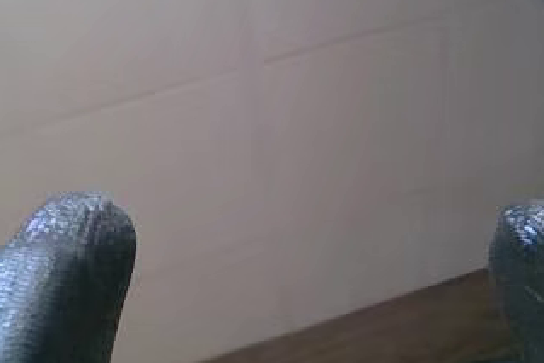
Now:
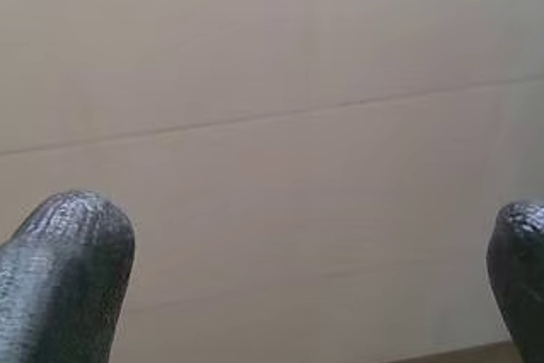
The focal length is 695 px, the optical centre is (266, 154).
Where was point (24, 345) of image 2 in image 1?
on the gripper
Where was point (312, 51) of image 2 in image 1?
[40, 53]
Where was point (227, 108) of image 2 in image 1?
out of view
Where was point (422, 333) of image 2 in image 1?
[264, 317]
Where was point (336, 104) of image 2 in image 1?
[88, 104]
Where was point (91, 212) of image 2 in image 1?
on the gripper
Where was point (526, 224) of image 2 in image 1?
on the gripper
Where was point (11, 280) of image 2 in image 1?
on the gripper
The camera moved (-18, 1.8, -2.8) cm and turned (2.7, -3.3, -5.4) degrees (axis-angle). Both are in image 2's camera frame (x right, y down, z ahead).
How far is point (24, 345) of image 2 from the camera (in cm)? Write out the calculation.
Same point in image 1: it moves with the camera, so can't triangulate
Depth by eye ≈ 6.4 cm
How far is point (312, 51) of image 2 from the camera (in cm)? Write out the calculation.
Same point in image 1: (40, 53)
Lens distortion: small
Without the rotation = (40, 53) rotated by (-2.7, 3.3, 5.4) degrees = (93, 69)
Parallax in x = 93 - 312 = -219 px
Pixels from centre = 93 - 266 = -173 px
Depth = (focal length × move right - pixels from centre × move ahead) / parallax = (695 × (-18) - (-173) × (-2.8)) / (-219) = (-12510 - 484.4) / (-219) = -12994.4 / (-219) = 59.3 cm
